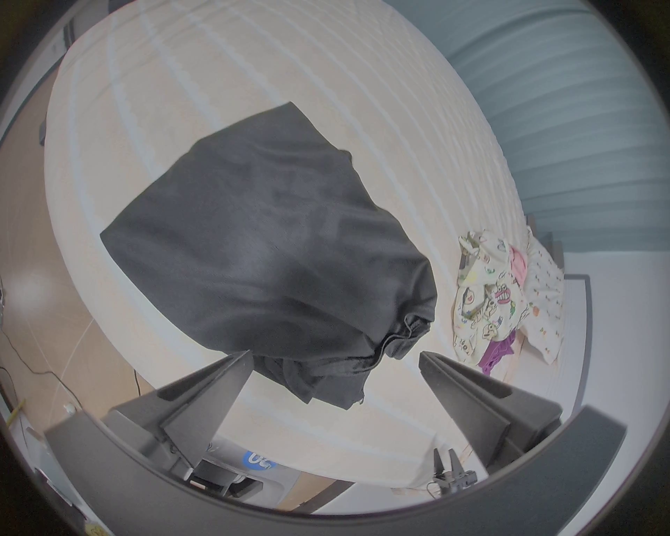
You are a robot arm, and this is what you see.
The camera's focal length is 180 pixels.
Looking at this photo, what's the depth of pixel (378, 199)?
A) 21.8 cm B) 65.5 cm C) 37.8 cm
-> A)
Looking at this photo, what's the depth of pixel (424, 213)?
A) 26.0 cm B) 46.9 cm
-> A)
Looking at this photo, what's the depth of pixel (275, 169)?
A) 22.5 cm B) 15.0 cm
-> B)
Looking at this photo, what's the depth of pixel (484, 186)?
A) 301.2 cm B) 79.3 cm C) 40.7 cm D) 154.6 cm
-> C)
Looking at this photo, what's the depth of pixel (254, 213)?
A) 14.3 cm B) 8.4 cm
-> A)
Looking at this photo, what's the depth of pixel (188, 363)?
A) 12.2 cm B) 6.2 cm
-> A)
